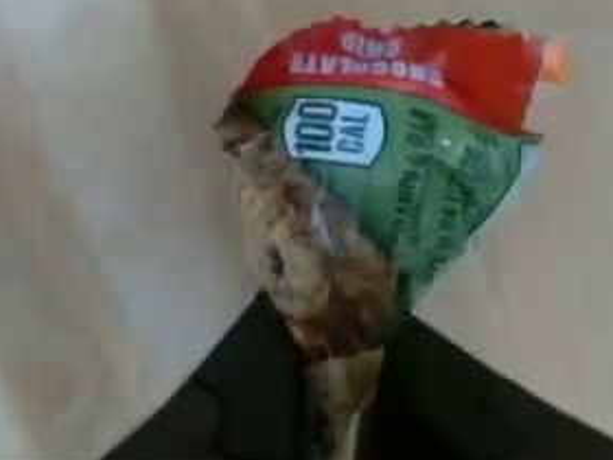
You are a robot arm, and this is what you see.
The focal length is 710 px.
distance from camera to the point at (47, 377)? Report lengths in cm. ~12.4 centimetres
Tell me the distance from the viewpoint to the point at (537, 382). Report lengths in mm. ~138 millimetres
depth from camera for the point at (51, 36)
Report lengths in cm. ~10.1 centimetres
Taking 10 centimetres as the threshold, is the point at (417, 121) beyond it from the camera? No
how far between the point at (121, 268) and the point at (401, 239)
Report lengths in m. ~0.055 metres
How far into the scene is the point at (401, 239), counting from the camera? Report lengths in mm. ~81 millimetres
